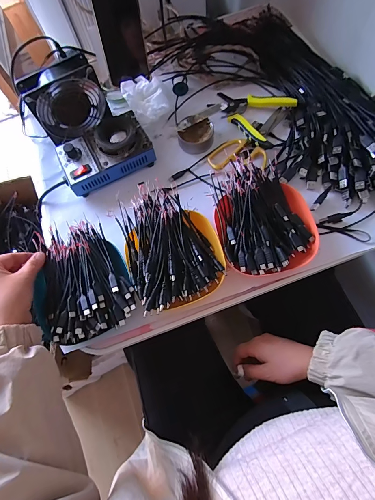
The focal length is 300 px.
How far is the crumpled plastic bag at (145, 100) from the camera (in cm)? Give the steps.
Opposite edges: (138, 76), (153, 123)
Actual size ≈ 8.9 cm
Size in pixels = √((153 - 138)² + (123 - 76)²) = 49 px
Depth = focal length · actual size / size in pixels = 300 · 8.9 / 49 = 54.5 cm
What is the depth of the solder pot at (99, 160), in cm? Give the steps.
Opposite edges: (63, 172), (146, 134)
Actual size ≈ 15.5 cm
Size in pixels = √((146 - 63)² + (172 - 134)²) = 91 px
Depth = focal length · actual size / size in pixels = 300 · 15.5 / 91 = 51.1 cm
